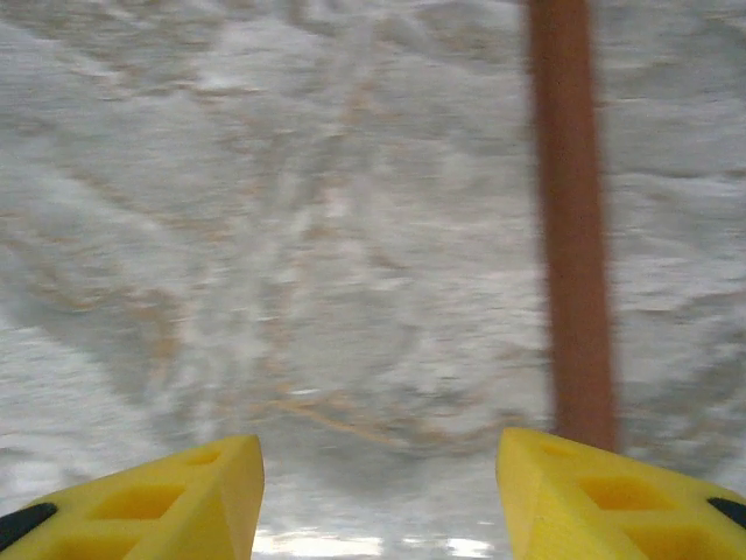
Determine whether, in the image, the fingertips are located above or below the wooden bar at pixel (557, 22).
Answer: Below.
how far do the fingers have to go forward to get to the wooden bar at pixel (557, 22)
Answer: Around 14.3 centimetres.
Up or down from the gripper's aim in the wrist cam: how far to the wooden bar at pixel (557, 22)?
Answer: Up 8.9 centimetres.
